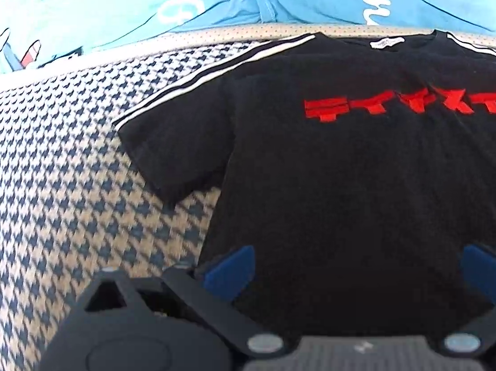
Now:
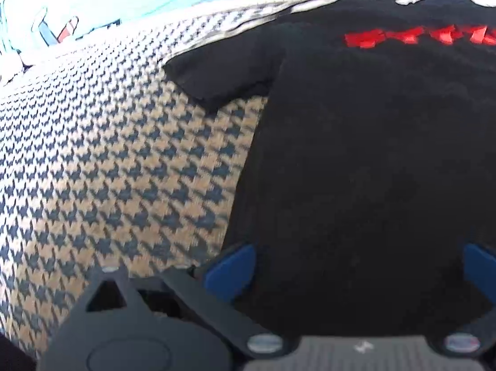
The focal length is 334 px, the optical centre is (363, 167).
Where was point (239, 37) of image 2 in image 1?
[196, 93]
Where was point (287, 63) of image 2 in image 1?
[246, 154]
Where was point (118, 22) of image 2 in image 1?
[80, 52]
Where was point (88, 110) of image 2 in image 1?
[47, 173]
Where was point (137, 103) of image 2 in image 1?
[94, 175]
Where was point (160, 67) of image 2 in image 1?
[117, 126]
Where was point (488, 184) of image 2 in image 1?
[451, 327]
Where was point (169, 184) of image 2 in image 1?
hidden
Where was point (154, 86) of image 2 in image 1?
[111, 154]
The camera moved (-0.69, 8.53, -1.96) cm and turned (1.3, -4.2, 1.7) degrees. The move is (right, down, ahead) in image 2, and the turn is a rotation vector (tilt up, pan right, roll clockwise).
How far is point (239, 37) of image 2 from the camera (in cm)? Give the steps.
Match in image 1: (196, 93)
Lens distortion: too large to triangulate
Estimated depth ≈ 33.7 cm
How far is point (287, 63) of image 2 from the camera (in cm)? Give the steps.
Match in image 1: (246, 154)
Lens distortion: too large to triangulate
Estimated depth ≈ 26.5 cm
